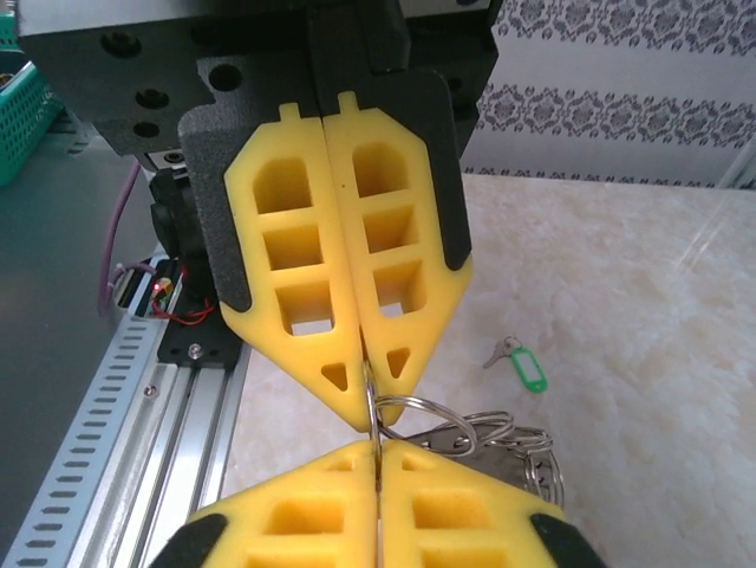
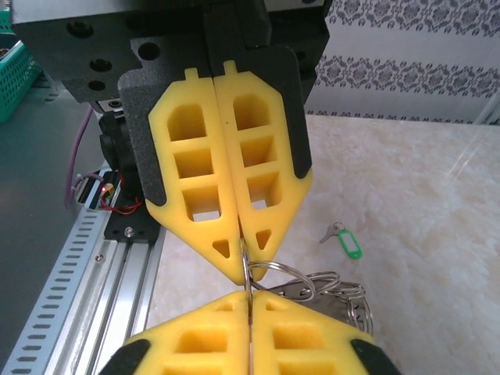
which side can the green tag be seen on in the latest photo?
right
